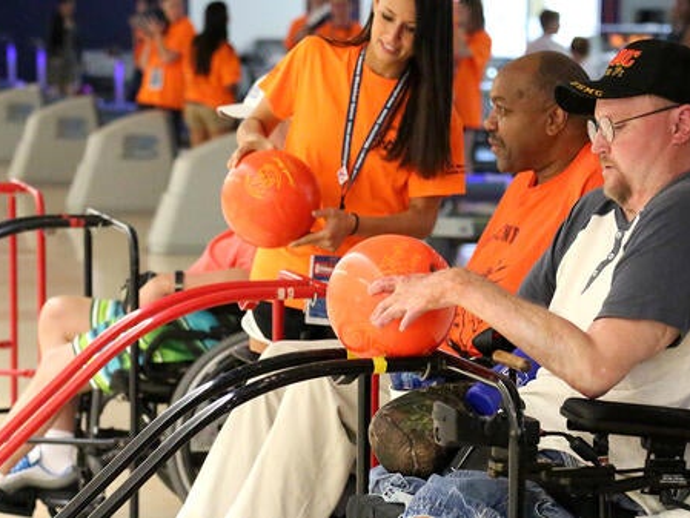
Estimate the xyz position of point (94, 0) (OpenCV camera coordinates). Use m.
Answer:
(-4.38, -4.51, 30.47)

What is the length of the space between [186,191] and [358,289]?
821cm

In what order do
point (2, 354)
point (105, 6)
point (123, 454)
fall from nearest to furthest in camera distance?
point (123, 454) → point (2, 354) → point (105, 6)

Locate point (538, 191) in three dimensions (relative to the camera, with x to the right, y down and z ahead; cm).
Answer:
(47, -16, 427)

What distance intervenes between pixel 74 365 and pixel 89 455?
47.7 inches

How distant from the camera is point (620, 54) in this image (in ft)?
11.0

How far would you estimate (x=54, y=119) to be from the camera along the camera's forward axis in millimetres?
15732

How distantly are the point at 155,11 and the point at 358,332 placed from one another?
13.2 m

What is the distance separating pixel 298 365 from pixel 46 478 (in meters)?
1.96

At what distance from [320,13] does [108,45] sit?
1937cm

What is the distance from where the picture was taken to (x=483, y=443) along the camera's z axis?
286cm

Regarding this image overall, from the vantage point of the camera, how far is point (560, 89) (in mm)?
3597

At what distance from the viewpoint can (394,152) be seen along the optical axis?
4508 mm

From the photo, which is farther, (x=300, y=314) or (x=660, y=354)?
(x=300, y=314)

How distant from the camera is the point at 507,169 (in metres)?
4.30

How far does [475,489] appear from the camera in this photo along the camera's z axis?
123 inches

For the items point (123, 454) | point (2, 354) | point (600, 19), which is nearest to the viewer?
point (123, 454)

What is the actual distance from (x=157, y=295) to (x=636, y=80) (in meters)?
2.31

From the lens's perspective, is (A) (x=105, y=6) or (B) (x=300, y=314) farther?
(A) (x=105, y=6)

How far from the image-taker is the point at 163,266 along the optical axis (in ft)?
35.4

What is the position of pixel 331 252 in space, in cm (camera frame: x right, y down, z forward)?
(-4, -2, 444)

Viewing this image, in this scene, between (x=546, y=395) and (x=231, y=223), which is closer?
(x=546, y=395)

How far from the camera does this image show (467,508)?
306 cm
